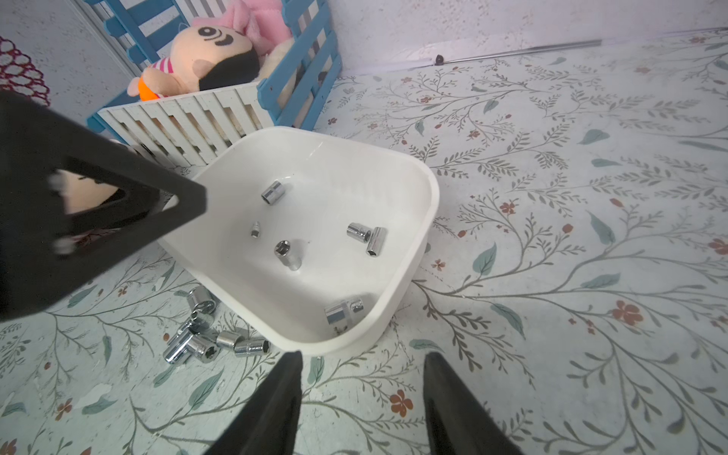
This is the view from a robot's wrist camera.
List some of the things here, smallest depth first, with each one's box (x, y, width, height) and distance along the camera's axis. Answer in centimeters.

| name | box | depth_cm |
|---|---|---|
| silver metal socket | [234, 339, 36, 17] | 21.4 |
| silver metal socket | [187, 334, 33, 29] | 22.5 |
| silver metal socket | [216, 331, 29, 19] | 22.5 |
| silver metal socket | [163, 329, 31, 35] | 22.8 |
| silver metal socket | [366, 227, 20, 30] | 24.3 |
| silver metal socket | [187, 285, 30, 29] | 25.3 |
| silver metal socket | [274, 240, 27, 31] | 25.6 |
| silver metal socket | [347, 223, 25, 20] | 25.7 |
| silver metal socket | [261, 180, 24, 25] | 31.6 |
| plush doll | [127, 25, 133, 76] | 33.0 |
| blue and white basket | [85, 0, 257, 168] | 36.1 |
| pink plush toy | [193, 0, 99, 56] | 40.8 |

